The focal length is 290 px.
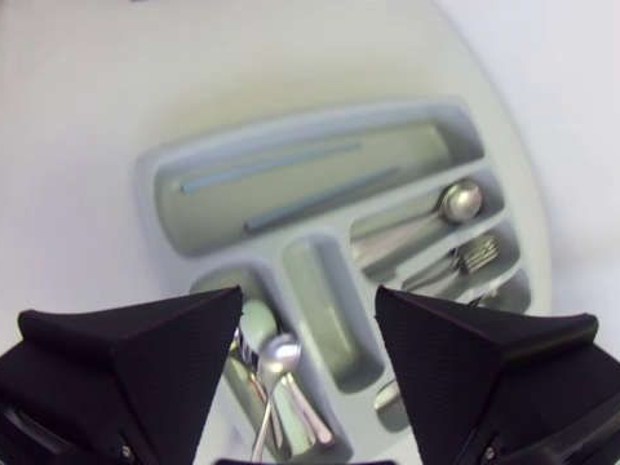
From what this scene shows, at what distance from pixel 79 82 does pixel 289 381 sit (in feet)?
1.068

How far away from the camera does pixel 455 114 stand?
303mm

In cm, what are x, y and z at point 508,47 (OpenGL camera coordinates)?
(41.8, 38.3, -41.8)

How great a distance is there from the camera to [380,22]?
367mm

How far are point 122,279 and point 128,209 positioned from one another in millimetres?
53

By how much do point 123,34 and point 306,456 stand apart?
438 millimetres

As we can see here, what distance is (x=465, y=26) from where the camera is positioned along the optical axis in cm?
47.4

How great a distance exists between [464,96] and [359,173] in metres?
0.304

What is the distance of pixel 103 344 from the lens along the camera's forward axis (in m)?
0.043

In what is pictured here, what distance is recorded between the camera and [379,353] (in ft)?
0.664

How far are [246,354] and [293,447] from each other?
0.099 metres

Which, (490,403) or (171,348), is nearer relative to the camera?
(490,403)

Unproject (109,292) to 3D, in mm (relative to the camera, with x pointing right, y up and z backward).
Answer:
(-147, -46, -176)

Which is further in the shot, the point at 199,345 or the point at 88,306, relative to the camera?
the point at 88,306

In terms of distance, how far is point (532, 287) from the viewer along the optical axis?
28.9 centimetres

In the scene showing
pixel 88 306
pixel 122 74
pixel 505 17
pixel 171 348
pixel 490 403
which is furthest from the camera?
pixel 505 17

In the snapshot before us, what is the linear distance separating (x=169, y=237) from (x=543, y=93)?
2.188 ft

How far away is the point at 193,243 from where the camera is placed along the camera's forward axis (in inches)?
8.16

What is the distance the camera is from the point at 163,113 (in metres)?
0.216

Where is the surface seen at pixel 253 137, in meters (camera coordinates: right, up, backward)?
(-0.041, 0.069, -0.204)

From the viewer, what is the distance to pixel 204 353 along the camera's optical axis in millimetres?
85

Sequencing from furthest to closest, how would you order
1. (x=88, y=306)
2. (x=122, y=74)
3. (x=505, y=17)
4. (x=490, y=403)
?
(x=505, y=17) → (x=122, y=74) → (x=88, y=306) → (x=490, y=403)

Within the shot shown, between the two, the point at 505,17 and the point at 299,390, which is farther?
the point at 505,17
